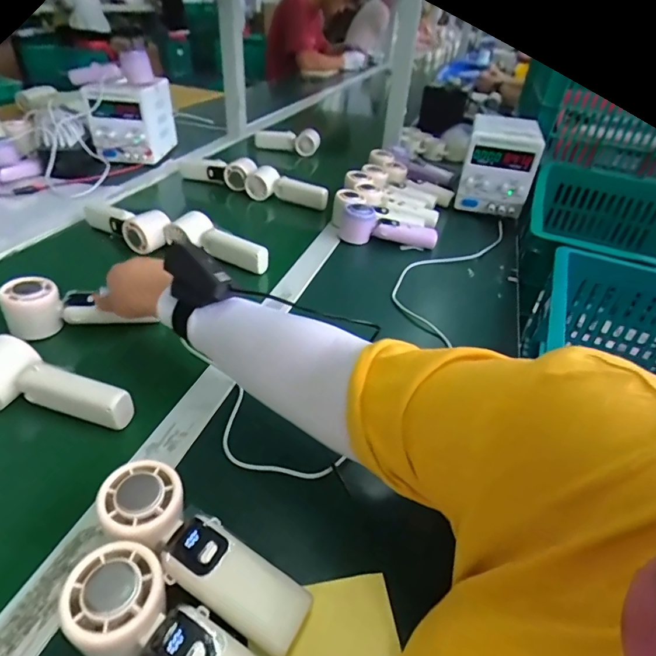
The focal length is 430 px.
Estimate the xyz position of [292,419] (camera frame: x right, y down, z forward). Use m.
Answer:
(-0.029, 0.075, 0.355)

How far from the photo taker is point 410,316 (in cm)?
58.9

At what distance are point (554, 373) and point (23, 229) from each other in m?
0.814

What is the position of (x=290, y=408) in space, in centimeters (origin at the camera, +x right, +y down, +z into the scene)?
(-3.1, 6.6, 35.6)

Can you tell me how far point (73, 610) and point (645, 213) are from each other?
1.123m

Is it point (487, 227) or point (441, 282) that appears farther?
point (487, 227)

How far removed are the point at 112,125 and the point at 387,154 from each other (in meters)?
0.608

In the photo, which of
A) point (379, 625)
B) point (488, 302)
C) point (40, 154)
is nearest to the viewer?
point (379, 625)

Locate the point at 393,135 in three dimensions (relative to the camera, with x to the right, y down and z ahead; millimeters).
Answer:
(183, -541, 1216)

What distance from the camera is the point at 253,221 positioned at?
3.056 feet

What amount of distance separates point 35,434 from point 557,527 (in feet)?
1.511

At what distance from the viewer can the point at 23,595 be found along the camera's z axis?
0.975ft

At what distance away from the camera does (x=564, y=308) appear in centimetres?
69.6

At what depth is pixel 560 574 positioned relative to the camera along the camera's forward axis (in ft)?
0.602

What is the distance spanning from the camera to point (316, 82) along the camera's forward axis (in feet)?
8.444

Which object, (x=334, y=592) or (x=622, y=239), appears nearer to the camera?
(x=334, y=592)

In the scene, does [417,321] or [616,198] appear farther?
[616,198]

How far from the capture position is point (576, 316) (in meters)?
0.706

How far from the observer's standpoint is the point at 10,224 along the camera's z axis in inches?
27.76

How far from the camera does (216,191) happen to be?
94.4 cm

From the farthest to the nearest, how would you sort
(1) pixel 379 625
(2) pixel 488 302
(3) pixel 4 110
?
(3) pixel 4 110
(2) pixel 488 302
(1) pixel 379 625

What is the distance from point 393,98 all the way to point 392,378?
107.7cm

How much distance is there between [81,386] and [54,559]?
0.145 meters
